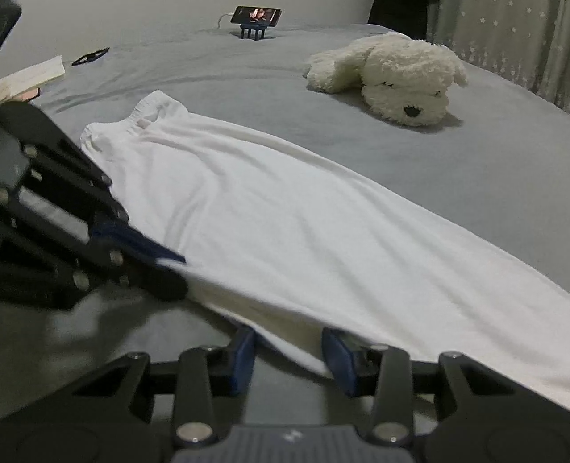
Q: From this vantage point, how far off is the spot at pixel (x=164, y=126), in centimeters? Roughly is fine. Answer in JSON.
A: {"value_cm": 31}
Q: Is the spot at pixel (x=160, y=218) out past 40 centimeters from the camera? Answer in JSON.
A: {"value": false}
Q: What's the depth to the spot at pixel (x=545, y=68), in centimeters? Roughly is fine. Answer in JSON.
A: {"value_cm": 144}
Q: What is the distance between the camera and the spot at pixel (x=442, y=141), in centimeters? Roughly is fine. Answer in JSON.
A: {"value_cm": 37}
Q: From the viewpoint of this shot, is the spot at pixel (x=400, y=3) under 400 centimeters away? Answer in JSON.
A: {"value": true}
